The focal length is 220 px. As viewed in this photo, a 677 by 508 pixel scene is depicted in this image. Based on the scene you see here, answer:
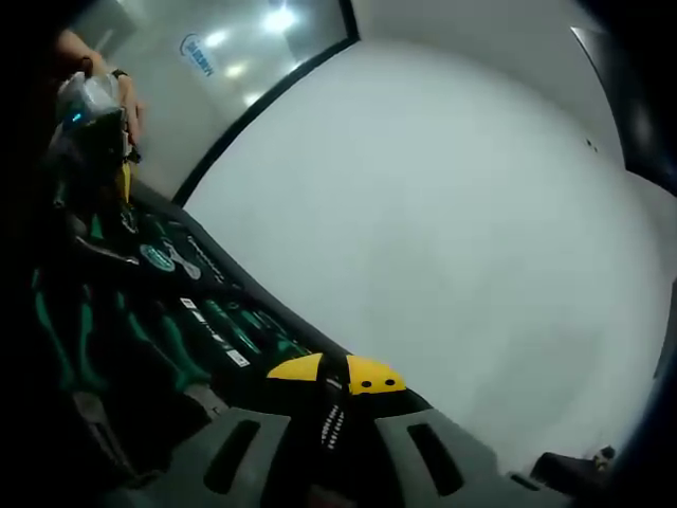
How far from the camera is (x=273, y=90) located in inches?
35.93

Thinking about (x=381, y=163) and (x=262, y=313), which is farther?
(x=381, y=163)

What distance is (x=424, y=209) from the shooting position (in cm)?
62.5

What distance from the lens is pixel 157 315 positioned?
5.32 inches

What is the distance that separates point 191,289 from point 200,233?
1.771 ft

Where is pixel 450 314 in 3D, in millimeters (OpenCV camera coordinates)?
(309, 166, 534)

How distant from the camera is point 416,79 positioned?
2.575 ft

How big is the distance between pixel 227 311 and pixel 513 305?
701 mm

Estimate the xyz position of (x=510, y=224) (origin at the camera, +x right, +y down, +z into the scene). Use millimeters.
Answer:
(551, -90, 545)

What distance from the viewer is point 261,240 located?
2.345 ft

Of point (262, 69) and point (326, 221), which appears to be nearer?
point (326, 221)

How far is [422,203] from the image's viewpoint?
0.630 meters

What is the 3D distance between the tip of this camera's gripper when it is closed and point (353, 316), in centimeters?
48.0

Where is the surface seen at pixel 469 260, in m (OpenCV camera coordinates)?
(0.379, 0.021, 0.557)

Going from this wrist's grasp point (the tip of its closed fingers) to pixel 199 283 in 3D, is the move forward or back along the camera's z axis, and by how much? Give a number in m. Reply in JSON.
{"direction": "forward", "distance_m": 0.127}

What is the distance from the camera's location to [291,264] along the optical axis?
26.41 inches

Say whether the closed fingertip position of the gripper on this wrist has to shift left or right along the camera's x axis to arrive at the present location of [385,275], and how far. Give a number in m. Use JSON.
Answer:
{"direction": "right", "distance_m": 0.125}

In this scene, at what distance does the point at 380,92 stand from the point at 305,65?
0.540m

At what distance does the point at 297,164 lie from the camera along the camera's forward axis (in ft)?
2.513

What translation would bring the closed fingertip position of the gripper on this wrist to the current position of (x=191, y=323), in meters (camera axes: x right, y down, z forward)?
(-0.145, 0.010, 0.042)

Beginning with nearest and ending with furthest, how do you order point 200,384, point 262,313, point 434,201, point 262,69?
point 200,384 < point 262,313 < point 434,201 < point 262,69

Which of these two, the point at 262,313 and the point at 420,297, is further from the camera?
the point at 420,297

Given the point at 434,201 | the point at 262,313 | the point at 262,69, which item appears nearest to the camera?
the point at 262,313

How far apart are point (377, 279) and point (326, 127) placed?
621 millimetres

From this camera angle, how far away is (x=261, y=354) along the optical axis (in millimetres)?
213

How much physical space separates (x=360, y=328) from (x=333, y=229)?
11.80 inches

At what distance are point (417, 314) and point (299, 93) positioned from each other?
3.596ft
